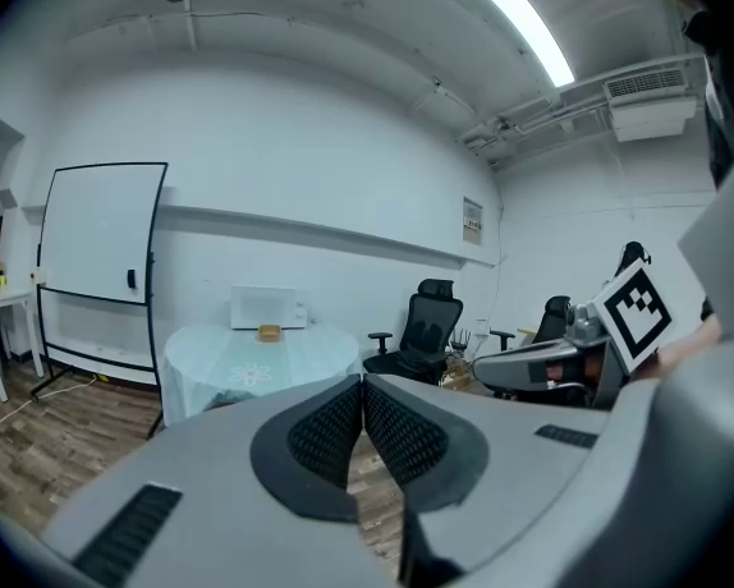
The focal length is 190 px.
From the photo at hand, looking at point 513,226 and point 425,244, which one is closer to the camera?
point 425,244

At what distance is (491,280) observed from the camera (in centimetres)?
258.5

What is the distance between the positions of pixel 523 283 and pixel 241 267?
3.20m

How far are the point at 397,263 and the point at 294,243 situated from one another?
99.9cm

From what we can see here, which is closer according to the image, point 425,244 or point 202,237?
point 202,237

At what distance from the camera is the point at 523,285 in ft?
7.27

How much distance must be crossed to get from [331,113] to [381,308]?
1.87 meters

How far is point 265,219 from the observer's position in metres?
1.27

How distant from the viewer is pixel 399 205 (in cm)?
166.3

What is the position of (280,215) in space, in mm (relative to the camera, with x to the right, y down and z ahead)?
(-608, -553, 1221)

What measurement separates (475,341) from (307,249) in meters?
2.53

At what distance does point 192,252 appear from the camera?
3.541ft

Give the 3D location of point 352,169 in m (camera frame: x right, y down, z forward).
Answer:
(-0.116, -1.037, 1.417)

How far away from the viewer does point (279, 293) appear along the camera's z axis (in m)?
1.07

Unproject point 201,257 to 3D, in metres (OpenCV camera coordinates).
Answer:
(-1.202, -0.251, 1.116)

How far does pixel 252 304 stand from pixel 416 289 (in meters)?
1.60

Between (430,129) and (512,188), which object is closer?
(430,129)

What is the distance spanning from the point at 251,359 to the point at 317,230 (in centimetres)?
114.2

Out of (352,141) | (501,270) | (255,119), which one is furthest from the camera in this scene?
(501,270)

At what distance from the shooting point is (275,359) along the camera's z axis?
738mm

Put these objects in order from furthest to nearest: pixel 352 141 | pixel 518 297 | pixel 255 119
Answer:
pixel 518 297 > pixel 352 141 > pixel 255 119

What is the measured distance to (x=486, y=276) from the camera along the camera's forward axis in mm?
2526

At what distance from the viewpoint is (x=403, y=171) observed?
164.7 cm
